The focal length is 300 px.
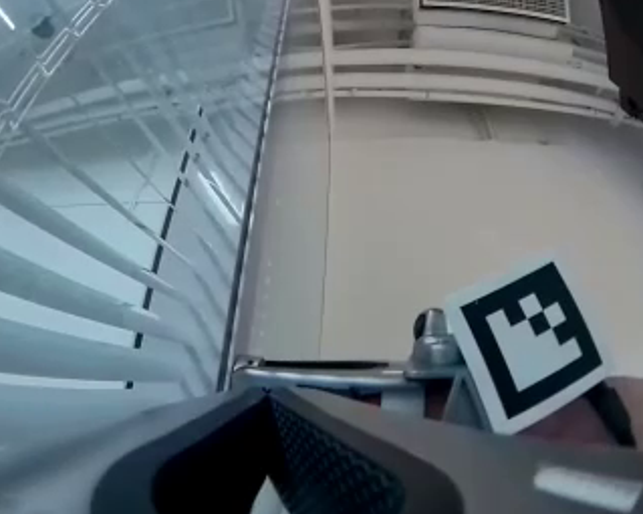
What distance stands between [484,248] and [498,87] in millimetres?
961

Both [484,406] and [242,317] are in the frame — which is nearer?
[484,406]

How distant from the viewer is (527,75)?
1.639 meters

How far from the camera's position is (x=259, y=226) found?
0.712ft

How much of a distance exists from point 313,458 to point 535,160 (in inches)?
97.00

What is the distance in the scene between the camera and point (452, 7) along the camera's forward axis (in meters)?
1.338

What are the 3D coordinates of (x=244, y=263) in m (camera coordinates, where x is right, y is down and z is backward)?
(-0.050, 0.004, -0.197)

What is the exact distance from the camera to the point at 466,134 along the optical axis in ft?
6.402

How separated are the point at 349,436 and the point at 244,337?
0.135 meters

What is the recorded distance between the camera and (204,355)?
0.574ft

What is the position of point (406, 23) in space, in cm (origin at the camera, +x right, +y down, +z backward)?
(59.2, -143.6, -160.8)

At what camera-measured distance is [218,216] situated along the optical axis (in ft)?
0.658

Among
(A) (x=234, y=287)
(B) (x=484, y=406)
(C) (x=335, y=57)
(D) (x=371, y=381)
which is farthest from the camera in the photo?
(C) (x=335, y=57)

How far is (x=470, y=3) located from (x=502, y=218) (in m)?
1.236

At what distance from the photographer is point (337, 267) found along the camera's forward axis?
1585 millimetres

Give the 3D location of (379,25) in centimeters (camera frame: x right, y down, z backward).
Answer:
(42.1, -142.1, -160.9)

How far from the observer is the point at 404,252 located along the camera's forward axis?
1634 millimetres

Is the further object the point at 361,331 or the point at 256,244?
the point at 361,331

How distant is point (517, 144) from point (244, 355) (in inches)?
95.50

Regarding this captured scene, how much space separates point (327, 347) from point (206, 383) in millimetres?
1357

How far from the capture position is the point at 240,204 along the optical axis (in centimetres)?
20.9

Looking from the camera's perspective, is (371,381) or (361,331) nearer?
(371,381)

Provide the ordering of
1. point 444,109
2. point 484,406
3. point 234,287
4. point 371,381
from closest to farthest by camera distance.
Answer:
point 484,406 → point 371,381 → point 234,287 → point 444,109
